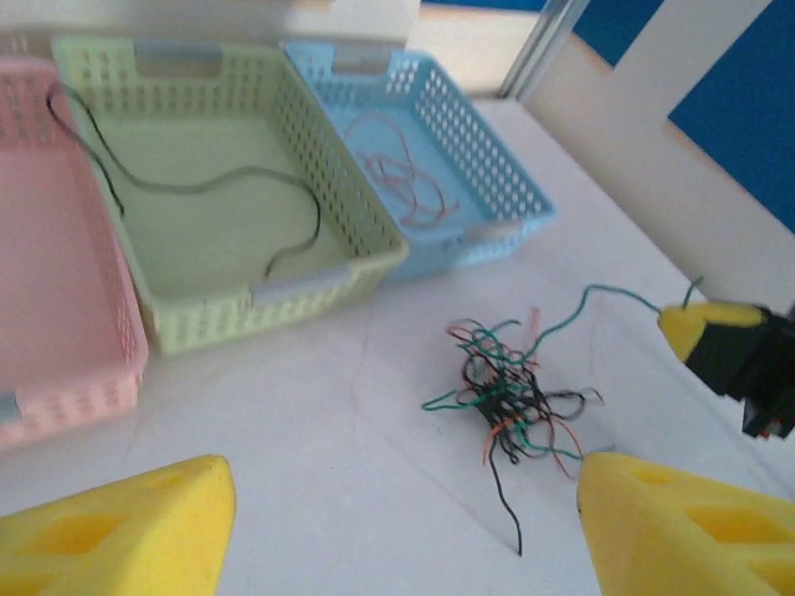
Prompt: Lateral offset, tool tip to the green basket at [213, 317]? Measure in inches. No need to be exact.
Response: 5 inches left

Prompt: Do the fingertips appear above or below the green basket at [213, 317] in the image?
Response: below

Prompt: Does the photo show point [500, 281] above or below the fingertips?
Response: above

